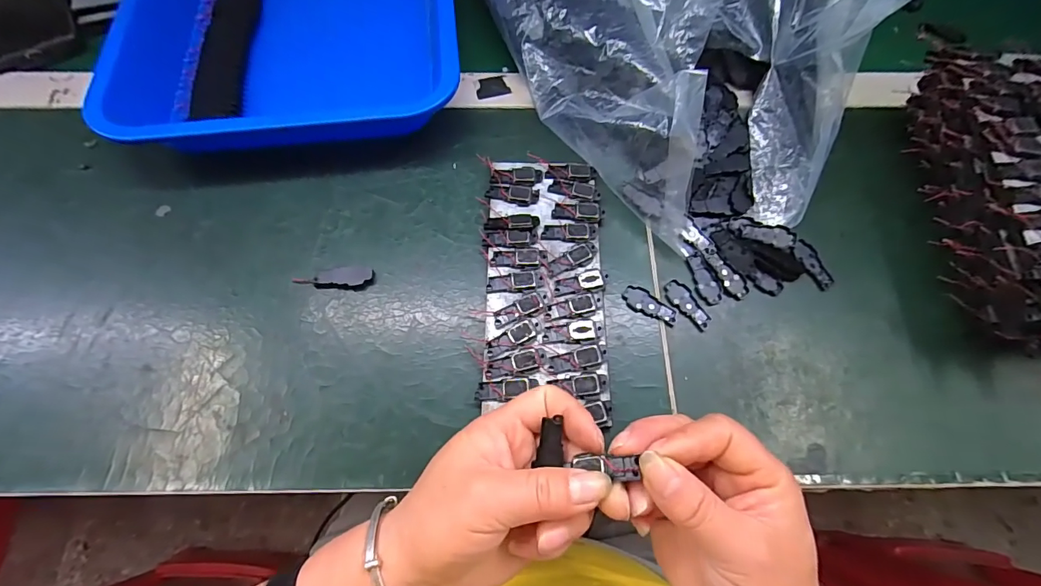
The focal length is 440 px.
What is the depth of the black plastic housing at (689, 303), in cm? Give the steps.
Endpoints: (665, 283), (709, 322)
Real size ≈ 4.0 cm
Apparent size = √((709 − 665)² + (322 − 283)²) = 59 px
Distance = focal length × real size ÷ apparent size = 440 × 4.0 ÷ 59 = 29.8 cm
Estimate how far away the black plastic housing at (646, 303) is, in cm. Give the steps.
Endpoints: (624, 289), (674, 323)
Real size ≈ 4.2 cm
Apparent size = √((674 − 624)² + (323 − 289)²) = 60 px
Distance = focal length × real size ÷ apparent size = 440 × 4.2 ÷ 60 = 30.8 cm
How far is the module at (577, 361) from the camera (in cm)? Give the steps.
Endpoints: (545, 362), (604, 356)
Real size ≈ 3.8 cm
Apparent size = √((604 − 545)² + (362 − 356)²) = 59 px
Distance = focal length × real size ÷ apparent size = 440 × 3.8 ÷ 59 = 28.3 cm
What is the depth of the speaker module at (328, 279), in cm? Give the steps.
Endpoints: (292, 279), (374, 279)
Real size ≈ 5.7 cm
Apparent size = 374 − 292 = 82 px
Distance = focal length × real size ÷ apparent size = 440 × 5.7 ÷ 82 = 30.6 cm
